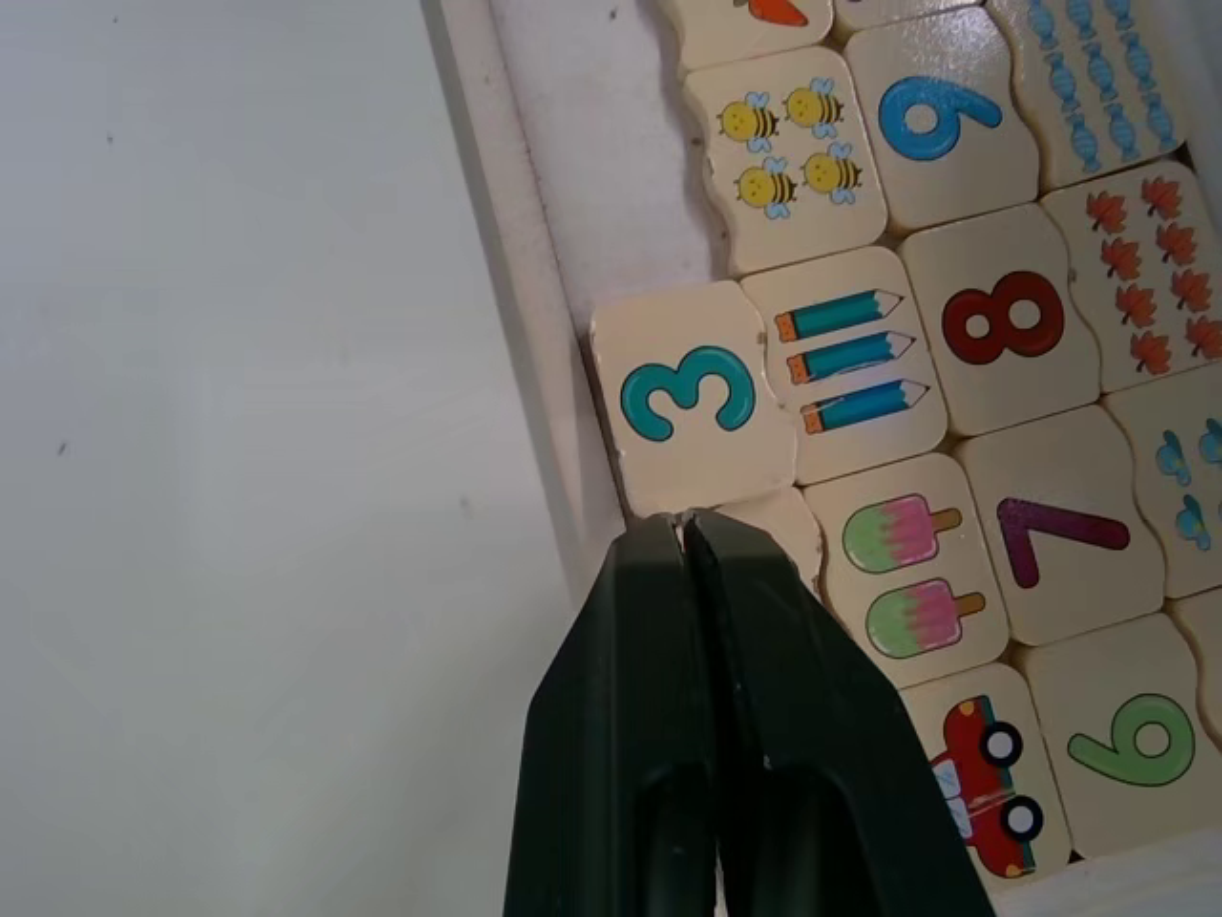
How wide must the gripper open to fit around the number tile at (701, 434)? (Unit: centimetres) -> 2.6 centimetres
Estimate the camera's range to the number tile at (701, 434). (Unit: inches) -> 4.7 inches
